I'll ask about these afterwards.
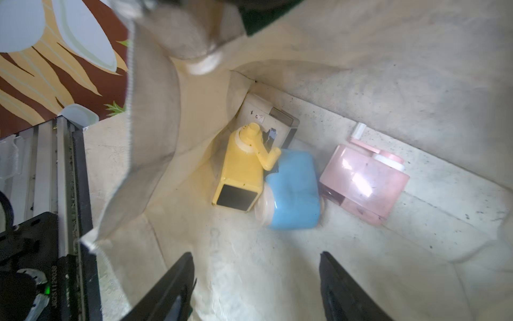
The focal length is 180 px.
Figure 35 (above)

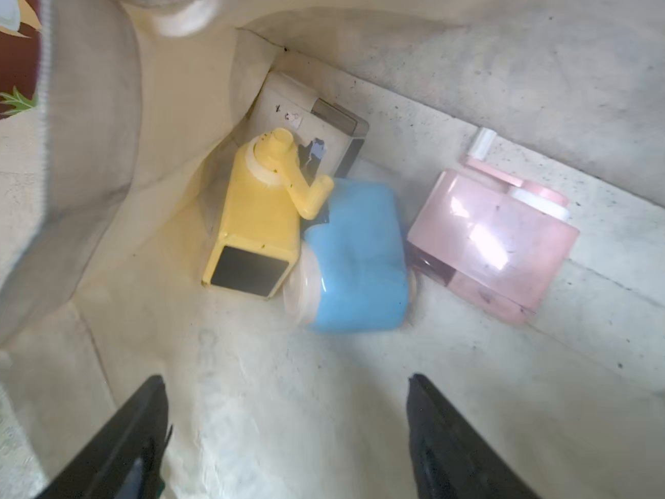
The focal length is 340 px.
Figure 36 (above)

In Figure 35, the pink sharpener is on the right.
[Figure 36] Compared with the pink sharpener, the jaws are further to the left in the image.
